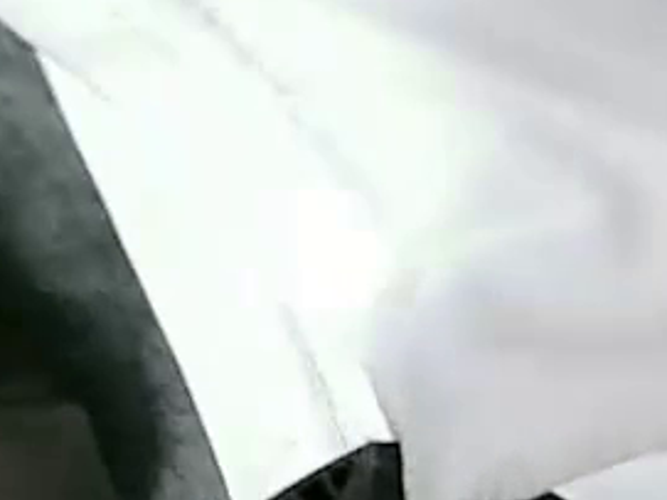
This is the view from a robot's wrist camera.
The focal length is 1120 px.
the surface at (136, 479) or the surface at (596, 279) in front ... the surface at (596, 279)
camera range to the surface at (601, 35) ... 0.124 m
depth to the surface at (655, 479) ... 0.147 m
depth of the surface at (397, 1) ... 0.123 m
measured distance the surface at (136, 479) to the surface at (596, 279) ... 0.074 m
